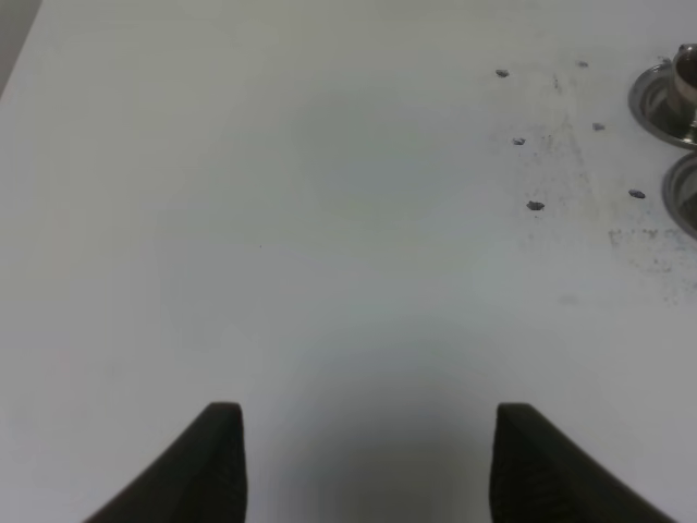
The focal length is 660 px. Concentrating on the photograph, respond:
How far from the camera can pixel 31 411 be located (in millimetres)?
373

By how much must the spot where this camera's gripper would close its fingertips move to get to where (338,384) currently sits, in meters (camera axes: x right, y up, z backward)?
(-0.013, -0.038, -0.255)

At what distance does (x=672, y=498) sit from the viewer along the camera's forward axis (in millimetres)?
337

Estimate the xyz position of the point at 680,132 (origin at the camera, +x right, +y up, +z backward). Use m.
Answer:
(0.236, 0.096, -0.483)

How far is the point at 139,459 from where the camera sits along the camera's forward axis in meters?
0.356

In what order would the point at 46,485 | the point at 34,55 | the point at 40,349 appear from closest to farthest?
1. the point at 46,485
2. the point at 40,349
3. the point at 34,55

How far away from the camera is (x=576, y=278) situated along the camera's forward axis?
1.367 ft

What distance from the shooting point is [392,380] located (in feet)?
1.245

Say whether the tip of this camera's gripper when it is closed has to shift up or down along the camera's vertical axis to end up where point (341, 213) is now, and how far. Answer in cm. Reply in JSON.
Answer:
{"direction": "up", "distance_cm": 6.6}

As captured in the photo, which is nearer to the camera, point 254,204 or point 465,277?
point 465,277

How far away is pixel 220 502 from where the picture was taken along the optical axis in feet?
0.334

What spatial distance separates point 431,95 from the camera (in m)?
0.520

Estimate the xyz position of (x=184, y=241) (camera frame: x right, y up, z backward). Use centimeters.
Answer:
(-11.3, 1.6, -44.0)

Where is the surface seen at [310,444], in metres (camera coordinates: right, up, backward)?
(-0.024, -0.097, -0.359)

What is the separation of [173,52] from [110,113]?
8.2 cm

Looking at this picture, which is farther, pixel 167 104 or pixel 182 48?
pixel 182 48

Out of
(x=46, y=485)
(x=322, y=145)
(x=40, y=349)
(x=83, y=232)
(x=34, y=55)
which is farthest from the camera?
(x=34, y=55)

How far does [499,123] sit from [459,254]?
129 millimetres

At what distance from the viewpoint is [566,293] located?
41.0 centimetres

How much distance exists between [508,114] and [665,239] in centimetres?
14.8

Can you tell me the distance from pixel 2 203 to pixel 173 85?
157mm

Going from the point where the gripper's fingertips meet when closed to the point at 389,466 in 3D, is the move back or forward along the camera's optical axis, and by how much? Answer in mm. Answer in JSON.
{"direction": "forward", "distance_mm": 228}

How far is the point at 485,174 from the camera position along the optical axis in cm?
47.0

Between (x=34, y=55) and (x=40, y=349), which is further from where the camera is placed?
(x=34, y=55)

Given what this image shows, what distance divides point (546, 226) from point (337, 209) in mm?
141

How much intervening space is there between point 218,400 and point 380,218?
0.531ft

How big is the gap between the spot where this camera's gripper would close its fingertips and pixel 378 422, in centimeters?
24.8
